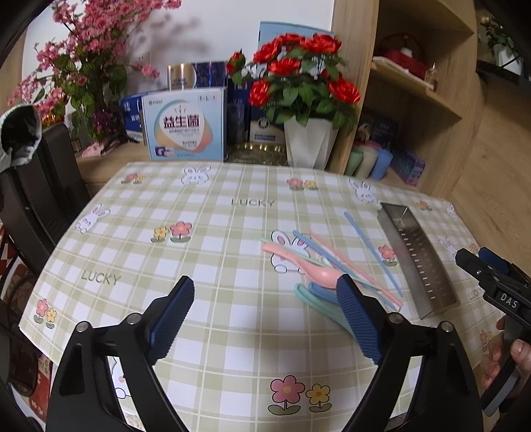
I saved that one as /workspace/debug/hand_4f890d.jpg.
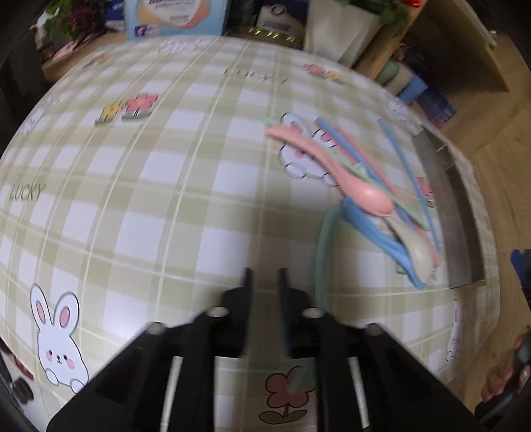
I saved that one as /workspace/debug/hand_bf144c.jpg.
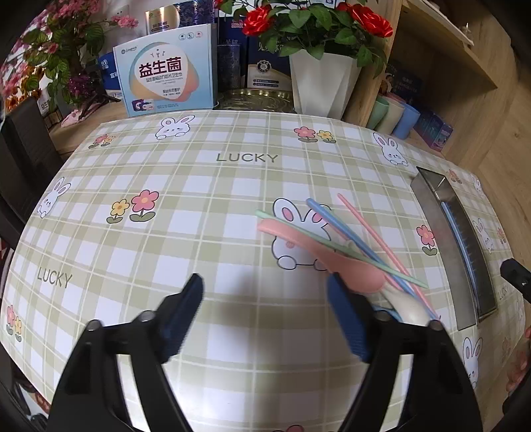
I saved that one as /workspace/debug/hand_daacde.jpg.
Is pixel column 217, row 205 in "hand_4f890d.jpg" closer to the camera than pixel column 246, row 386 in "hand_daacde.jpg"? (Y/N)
N
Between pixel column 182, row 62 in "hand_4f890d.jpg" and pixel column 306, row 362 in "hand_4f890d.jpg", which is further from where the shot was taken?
pixel column 182, row 62 in "hand_4f890d.jpg"
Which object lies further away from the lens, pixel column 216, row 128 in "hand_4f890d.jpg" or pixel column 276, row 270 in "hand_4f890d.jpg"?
pixel column 216, row 128 in "hand_4f890d.jpg"
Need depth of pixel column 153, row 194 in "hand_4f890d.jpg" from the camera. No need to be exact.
43 centimeters
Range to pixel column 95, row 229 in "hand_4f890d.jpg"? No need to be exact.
33 centimeters
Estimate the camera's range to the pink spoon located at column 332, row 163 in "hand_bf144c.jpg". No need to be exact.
18 centimeters
